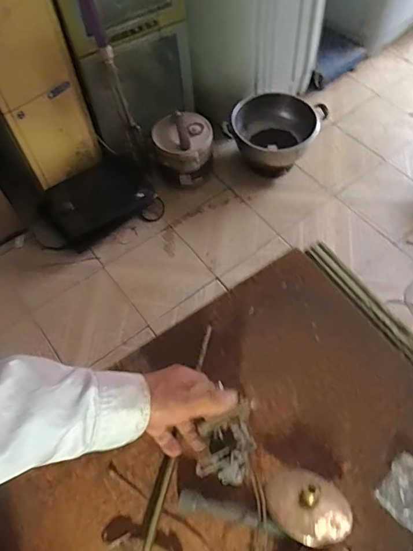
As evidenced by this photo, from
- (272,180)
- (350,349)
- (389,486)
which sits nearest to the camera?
(389,486)

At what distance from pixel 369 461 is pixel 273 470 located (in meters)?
0.119

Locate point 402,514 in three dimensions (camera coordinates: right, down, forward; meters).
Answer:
(0.224, 0.273, 0.504)

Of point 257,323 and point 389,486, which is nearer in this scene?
point 389,486

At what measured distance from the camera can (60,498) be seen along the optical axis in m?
0.531

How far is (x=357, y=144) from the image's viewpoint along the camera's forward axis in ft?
5.901

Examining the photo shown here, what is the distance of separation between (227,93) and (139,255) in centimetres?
69.6

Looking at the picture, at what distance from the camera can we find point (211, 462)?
1.681 ft

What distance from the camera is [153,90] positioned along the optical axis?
1.861 metres

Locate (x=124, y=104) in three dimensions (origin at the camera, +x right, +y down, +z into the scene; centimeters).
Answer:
(-28.9, -60.4, 155.8)

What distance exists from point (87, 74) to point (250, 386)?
1.226m

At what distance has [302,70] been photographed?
1798 millimetres

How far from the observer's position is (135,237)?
1.628 m

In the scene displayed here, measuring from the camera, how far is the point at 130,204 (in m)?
1.601

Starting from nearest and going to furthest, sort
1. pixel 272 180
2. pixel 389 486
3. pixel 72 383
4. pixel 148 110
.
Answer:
pixel 72 383 < pixel 389 486 < pixel 272 180 < pixel 148 110

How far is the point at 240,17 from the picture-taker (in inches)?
58.13

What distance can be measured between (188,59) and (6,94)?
0.647 m

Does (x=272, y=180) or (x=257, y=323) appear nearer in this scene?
(x=257, y=323)

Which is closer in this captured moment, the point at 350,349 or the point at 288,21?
the point at 350,349

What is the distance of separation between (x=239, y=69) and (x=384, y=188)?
72.9 centimetres

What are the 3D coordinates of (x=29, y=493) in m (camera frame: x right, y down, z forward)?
(-0.215, 0.265, 0.536)

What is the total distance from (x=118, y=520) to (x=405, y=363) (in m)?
0.415

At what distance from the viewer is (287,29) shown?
5.234 feet
